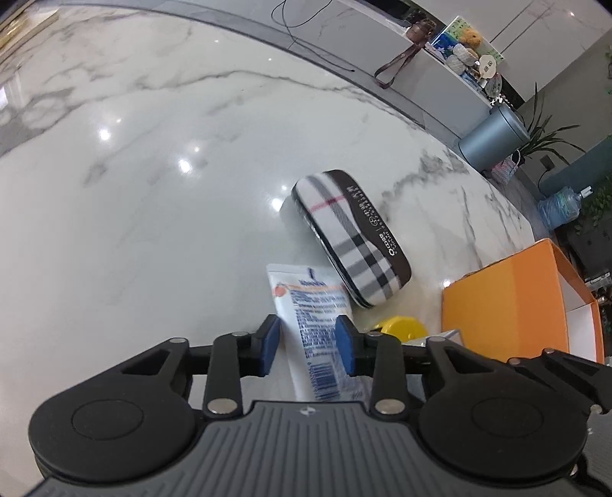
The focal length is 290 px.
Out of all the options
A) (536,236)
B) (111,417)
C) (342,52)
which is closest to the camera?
(111,417)

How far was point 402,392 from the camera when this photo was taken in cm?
6.3

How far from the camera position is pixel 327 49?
119.1 centimetres

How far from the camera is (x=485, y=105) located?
1.218m

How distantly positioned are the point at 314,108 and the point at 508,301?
25.8 centimetres

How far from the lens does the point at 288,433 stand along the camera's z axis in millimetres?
50

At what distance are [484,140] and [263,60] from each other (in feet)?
4.808

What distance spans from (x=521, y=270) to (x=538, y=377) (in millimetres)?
92

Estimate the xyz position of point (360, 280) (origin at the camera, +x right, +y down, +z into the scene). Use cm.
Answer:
(3.5, 1.6, 18.3)

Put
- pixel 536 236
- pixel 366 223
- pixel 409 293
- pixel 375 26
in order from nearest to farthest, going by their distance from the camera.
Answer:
pixel 366 223 → pixel 409 293 → pixel 375 26 → pixel 536 236

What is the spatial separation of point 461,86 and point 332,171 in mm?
1527

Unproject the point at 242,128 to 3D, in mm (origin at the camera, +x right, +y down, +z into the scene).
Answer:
(-54, -107, 220)

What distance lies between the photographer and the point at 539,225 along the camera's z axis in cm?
169.6

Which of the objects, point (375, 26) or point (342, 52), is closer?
point (375, 26)

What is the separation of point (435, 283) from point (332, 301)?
0.416 ft

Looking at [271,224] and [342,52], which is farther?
[342,52]

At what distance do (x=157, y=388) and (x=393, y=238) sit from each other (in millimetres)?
191

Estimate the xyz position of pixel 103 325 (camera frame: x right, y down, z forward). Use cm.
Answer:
(-11.3, 3.9, 12.5)

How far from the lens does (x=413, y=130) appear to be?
35.0 centimetres

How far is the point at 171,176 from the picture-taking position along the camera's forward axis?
0.177 m

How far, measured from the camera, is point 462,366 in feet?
0.256

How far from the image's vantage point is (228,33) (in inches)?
11.03
